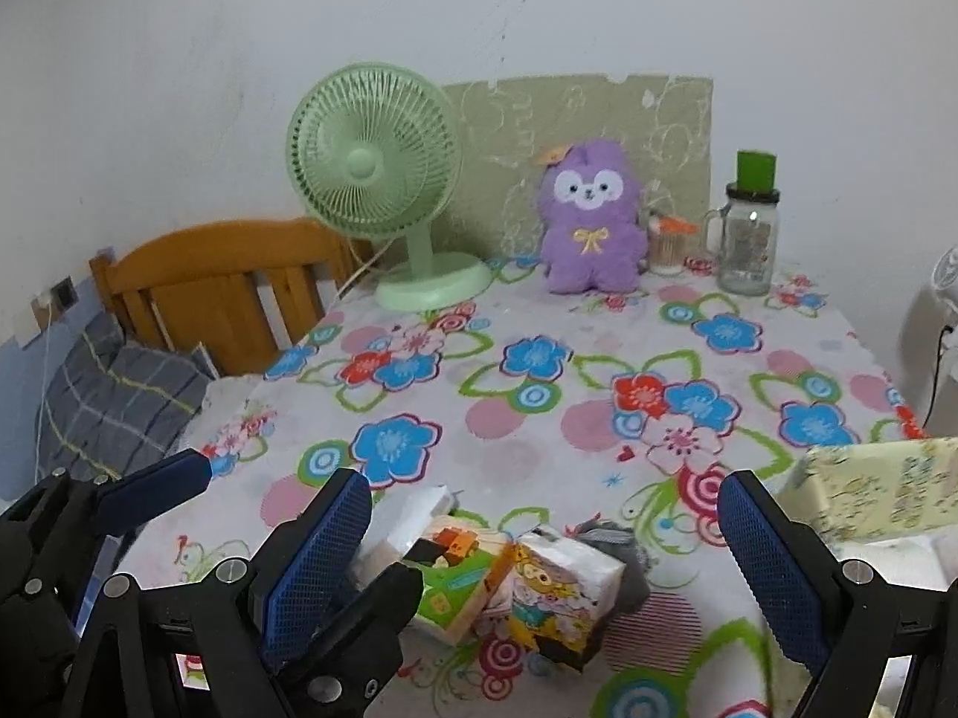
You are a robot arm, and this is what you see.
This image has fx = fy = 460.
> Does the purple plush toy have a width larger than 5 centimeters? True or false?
True
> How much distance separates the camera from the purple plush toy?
The depth is 55.7 centimeters.
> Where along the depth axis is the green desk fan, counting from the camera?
About 43.3 centimeters from the camera.
